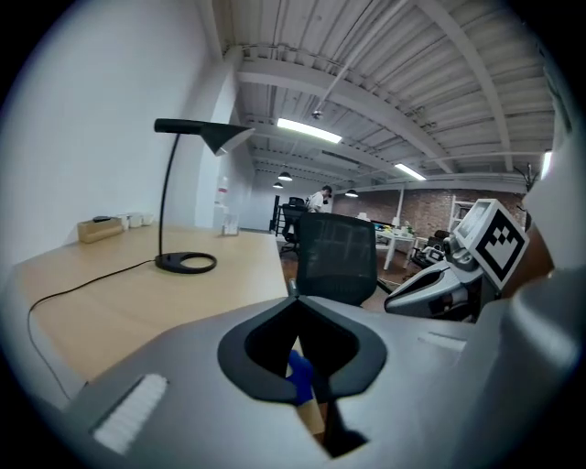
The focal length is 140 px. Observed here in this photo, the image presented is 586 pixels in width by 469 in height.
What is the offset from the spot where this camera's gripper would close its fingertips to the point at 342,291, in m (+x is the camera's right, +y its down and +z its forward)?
(0.270, 0.288, 0.620)

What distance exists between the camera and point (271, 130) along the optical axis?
3.007 meters

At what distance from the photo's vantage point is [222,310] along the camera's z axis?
0.263 meters

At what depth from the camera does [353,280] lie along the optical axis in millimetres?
735

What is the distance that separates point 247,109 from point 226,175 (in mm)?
1567

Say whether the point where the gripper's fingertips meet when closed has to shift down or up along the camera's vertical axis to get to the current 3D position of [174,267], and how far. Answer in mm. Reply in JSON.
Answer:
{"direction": "down", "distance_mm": 58}

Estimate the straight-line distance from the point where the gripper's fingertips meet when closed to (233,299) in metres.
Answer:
0.276

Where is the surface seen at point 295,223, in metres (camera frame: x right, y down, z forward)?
(0.022, -0.147, 2.507)

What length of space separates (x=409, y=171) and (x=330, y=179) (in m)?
2.840

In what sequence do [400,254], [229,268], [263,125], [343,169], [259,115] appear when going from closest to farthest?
[229,268], [259,115], [263,125], [400,254], [343,169]

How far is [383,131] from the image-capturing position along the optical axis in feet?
7.744

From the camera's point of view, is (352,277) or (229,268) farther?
(352,277)

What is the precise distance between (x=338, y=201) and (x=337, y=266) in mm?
5010

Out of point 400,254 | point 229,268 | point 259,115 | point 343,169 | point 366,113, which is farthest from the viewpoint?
point 343,169

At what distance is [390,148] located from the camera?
296.2 cm

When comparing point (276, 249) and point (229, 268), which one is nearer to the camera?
point (229, 268)

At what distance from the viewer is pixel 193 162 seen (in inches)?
41.97

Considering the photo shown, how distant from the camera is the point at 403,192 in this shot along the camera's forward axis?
4.272 meters

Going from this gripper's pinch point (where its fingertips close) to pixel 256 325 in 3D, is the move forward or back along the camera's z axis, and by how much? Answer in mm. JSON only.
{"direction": "back", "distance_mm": 49}

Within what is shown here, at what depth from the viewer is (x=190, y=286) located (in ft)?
1.007

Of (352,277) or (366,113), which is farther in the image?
(366,113)

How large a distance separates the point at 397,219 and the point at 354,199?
2.859 meters

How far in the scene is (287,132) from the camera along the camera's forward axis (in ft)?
10.122

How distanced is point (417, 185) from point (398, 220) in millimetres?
2522

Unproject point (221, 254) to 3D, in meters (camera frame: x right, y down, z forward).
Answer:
(-0.313, 0.096, 0.550)

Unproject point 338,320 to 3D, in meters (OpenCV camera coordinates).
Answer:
(0.023, 0.047, 0.064)

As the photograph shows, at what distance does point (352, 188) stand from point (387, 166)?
1.662m
